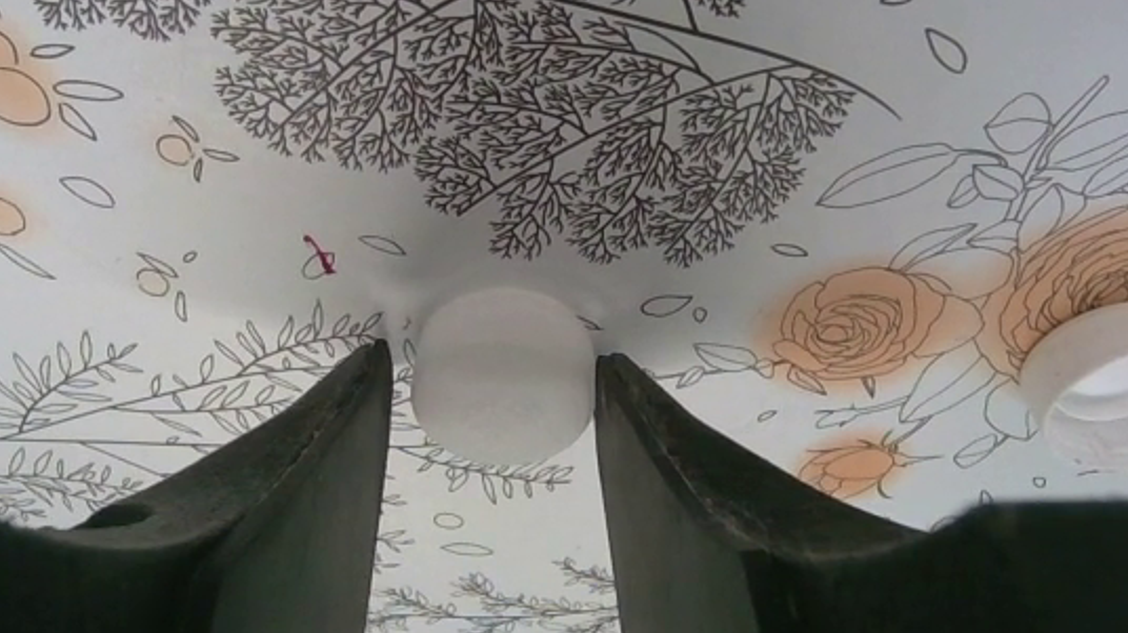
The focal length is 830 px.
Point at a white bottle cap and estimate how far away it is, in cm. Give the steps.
Position in the image: (497, 377)
Edge pixels: (504, 287), (504, 465)
Size in the image = 465 - 287 = 178 px
True size ≈ 3.1 cm
Distance = focal length × true size / size in the image = 830 × 3.1 / 178 = 14.5 cm
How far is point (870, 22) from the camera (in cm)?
11.2
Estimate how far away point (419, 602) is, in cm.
20.2
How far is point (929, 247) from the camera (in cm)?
13.3
